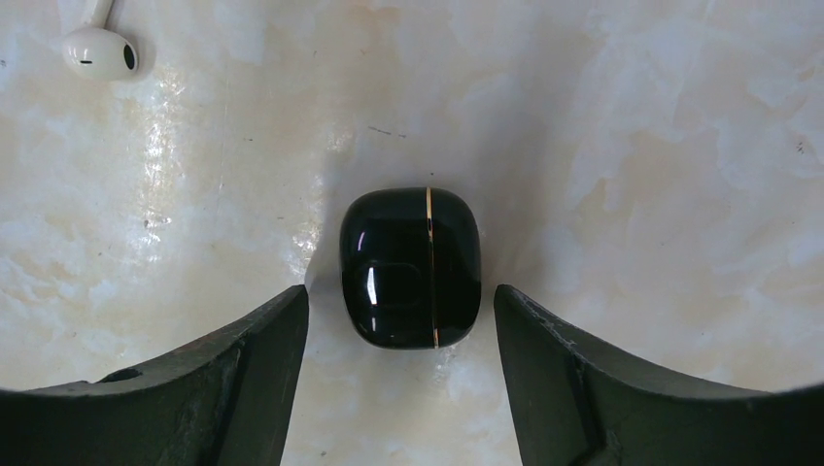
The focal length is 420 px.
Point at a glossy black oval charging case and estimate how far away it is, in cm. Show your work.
Position in the image: (410, 245)
Endpoints: (408, 189), (412, 348)
Size in pixels = √((412 − 408)² + (348 − 189)²) = 159 px
True size ≈ 5.1 cm
Depth = focal length × true size ÷ size in pixels = 420 × 5.1 ÷ 159 = 13.5 cm
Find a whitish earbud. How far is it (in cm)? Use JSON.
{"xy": [98, 53], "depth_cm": 12.5}
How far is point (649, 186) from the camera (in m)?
0.139
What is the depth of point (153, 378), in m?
0.069
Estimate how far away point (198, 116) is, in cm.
13.9
